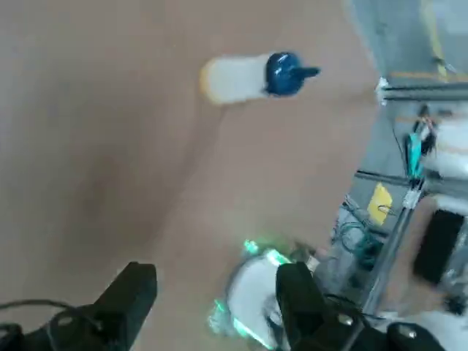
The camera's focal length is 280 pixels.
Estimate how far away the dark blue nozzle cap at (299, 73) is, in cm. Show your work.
True span ~ 6.2 cm
Edge pixels: (265, 73), (318, 73)
Span in pixels = 318 - 265 = 53 px
Depth = focal length * true span / span in pixels = 280 * 6.2 / 53 = 32.8 cm
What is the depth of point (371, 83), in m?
0.785
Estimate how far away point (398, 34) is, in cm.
230.1
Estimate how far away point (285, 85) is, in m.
0.346
